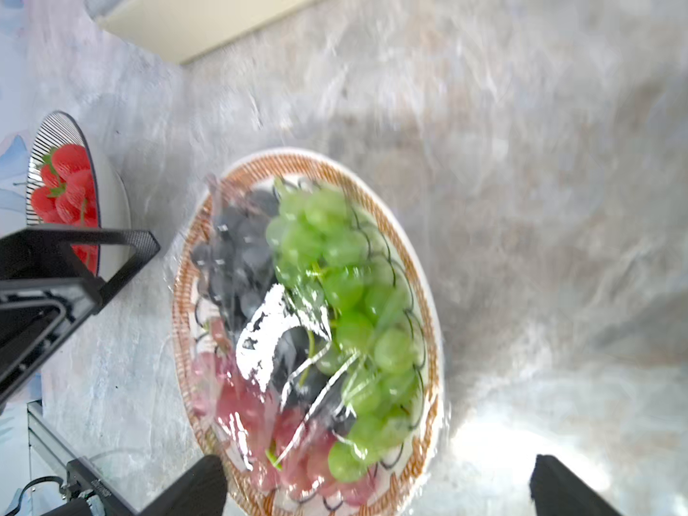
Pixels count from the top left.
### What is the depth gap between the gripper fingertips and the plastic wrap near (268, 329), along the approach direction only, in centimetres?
7.8 cm.

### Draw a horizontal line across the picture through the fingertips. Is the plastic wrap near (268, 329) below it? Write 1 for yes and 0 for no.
0.

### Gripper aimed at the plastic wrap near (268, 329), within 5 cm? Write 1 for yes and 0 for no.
0

